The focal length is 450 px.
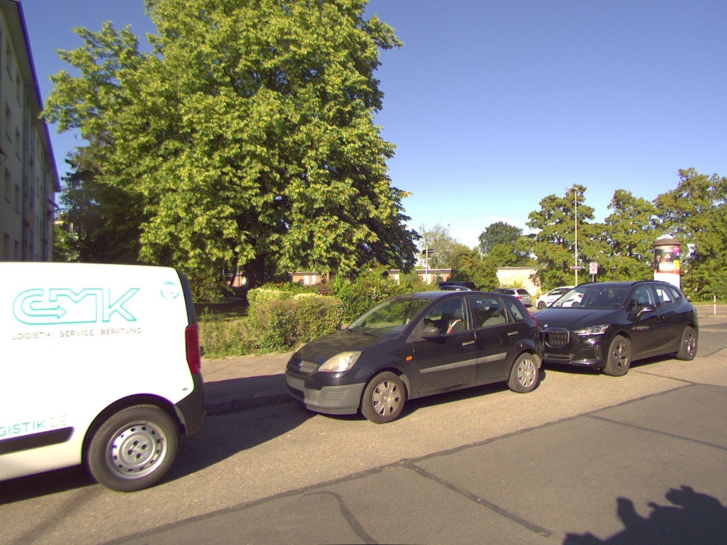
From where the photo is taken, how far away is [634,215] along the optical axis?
35.0 meters

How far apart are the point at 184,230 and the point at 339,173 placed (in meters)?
6.06

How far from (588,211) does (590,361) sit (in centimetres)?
3165

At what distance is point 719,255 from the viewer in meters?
33.2

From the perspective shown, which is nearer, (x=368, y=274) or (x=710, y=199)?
(x=368, y=274)

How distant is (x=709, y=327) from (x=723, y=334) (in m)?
2.06

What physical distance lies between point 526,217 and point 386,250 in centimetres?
2035

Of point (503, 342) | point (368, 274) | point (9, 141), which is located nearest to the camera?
point (503, 342)

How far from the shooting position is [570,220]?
3751 centimetres

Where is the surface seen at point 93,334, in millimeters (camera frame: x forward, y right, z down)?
(3328, -1981, 442)

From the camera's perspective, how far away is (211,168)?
13016 mm

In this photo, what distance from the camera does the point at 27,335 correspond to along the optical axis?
10.2 feet

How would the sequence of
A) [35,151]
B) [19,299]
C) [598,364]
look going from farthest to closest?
1. [35,151]
2. [598,364]
3. [19,299]

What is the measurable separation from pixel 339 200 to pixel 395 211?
516cm

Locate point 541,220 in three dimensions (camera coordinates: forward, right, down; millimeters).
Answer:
(37716, 15116, -4292)

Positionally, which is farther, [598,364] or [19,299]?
[598,364]

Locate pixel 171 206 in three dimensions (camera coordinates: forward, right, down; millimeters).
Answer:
(12825, -5438, -1807)

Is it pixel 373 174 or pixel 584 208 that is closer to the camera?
pixel 373 174

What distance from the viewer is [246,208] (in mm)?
16706

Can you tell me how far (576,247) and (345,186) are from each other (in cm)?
2762

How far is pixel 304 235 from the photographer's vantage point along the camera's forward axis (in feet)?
49.0

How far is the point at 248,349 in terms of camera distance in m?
8.94

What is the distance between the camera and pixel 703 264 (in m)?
32.6
